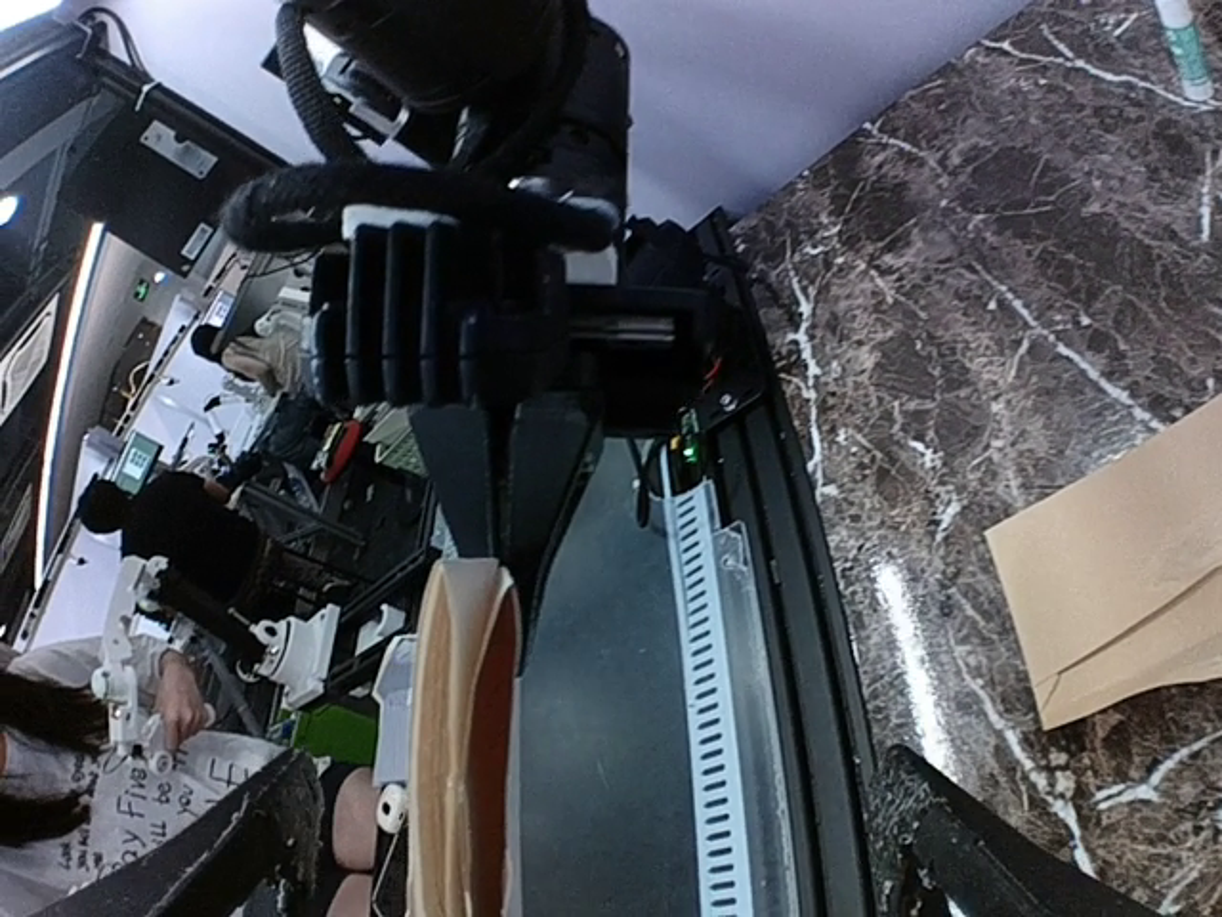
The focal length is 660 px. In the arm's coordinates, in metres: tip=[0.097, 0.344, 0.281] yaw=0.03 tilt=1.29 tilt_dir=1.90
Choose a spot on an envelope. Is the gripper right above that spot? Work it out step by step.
Envelope: pixel (1110, 568)
Where the gripper would land: (1000, 830)
Offset right in the picture ≈ 0.094 m
Offset up in the picture ≈ 0.103 m
Picture right, in the arm's axes = (cos(yaw), sin(yaw)) = (cos(0.03), sin(0.03)) = (1.000, 0.030)
Picture up, in the arm's axes = (-sin(yaw), cos(yaw)) = (-0.030, 1.000)
Move = offset right × picture right + offset up × picture up = 0.094 × (1.000, 0.030) + 0.103 × (-0.030, 1.000) = (0.091, 0.106) m
Goal = tip + move = (0.097, 0.344) + (0.091, 0.106) = (0.188, 0.450) m
Distance to move = √(0.091² + 0.106²) = 0.140 m
Lined up (within 0.02 m)? 0.140 ≥ 0.02, so no
